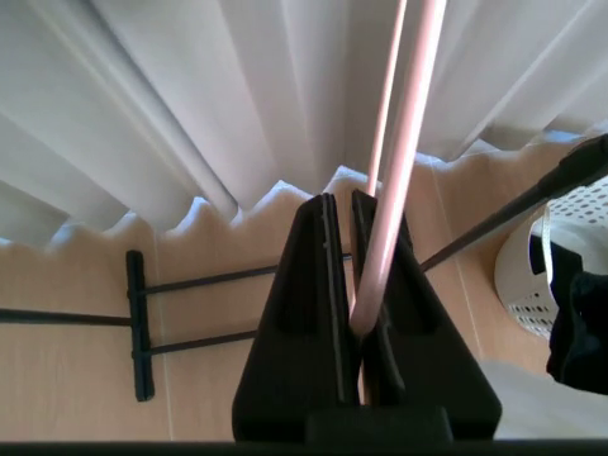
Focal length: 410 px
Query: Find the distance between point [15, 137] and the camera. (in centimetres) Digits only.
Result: 66.7
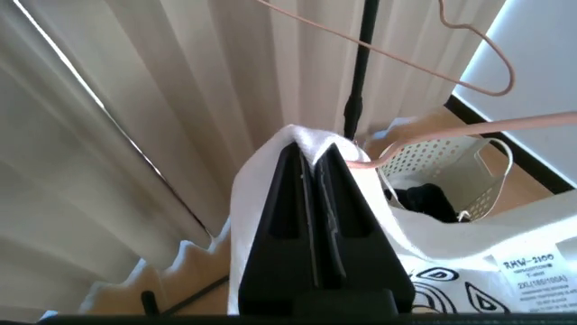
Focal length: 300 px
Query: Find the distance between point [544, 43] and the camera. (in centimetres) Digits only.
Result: 104.5
